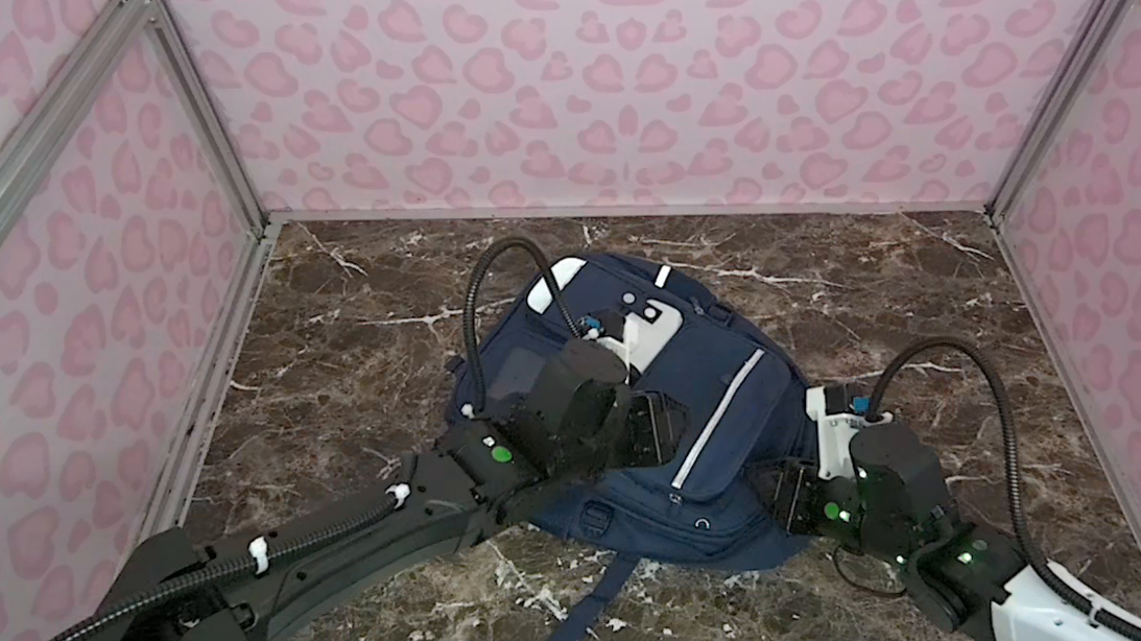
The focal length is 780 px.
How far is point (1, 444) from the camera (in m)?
0.76
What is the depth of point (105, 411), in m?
0.92
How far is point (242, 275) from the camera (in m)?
1.22
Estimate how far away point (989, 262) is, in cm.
116.6
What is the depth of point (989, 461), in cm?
96.1
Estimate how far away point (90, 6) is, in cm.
88.5
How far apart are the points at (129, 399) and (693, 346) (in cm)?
70.0
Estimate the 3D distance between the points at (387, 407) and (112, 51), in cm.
51.5
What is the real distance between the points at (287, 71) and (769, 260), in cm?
74.0
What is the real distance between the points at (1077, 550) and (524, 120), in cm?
88.3
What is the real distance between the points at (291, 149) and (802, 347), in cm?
80.2
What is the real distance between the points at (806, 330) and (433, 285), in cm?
53.8
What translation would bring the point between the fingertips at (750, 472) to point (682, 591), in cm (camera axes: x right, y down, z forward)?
-6.9, 13.9, 2.9
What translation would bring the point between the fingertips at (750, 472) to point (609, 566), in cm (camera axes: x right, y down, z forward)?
-14.9, 11.7, 4.7
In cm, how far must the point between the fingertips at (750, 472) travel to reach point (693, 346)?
19.8
